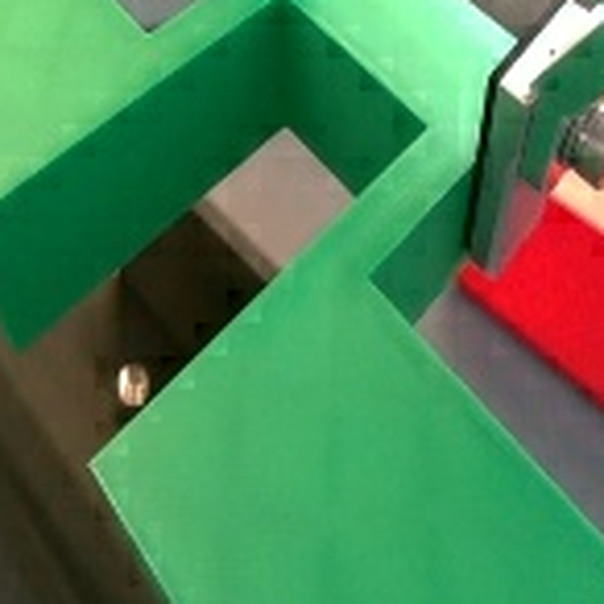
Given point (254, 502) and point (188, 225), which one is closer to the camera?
point (254, 502)

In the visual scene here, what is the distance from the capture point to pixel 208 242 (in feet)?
0.660

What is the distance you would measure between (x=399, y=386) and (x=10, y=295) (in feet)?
0.233

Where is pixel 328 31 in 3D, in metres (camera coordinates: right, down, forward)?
(0.005, -0.040, 0.124)

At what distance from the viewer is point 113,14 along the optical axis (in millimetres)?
126

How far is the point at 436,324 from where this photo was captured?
277 mm

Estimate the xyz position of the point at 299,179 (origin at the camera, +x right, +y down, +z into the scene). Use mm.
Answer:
(-1, -47, 330)

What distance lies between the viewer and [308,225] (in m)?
0.304

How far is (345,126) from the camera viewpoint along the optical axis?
0.433 feet

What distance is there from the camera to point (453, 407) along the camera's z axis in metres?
0.089

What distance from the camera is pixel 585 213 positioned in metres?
0.246

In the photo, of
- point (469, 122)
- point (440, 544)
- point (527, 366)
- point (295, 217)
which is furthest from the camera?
point (295, 217)

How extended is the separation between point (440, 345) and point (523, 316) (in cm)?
3.9

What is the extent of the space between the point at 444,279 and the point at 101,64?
7.1 centimetres

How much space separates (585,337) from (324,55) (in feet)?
0.579

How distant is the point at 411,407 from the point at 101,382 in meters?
0.145

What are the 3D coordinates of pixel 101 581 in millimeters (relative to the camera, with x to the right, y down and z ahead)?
(-44, 46, 149)

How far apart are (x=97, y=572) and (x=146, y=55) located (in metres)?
0.087

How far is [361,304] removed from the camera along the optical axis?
0.097 metres

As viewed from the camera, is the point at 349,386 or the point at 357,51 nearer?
the point at 349,386

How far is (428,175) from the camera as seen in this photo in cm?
10.7

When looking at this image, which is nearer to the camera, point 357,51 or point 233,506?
point 233,506

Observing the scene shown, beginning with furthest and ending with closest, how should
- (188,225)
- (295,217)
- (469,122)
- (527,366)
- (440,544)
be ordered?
1. (295,217)
2. (527,366)
3. (188,225)
4. (469,122)
5. (440,544)
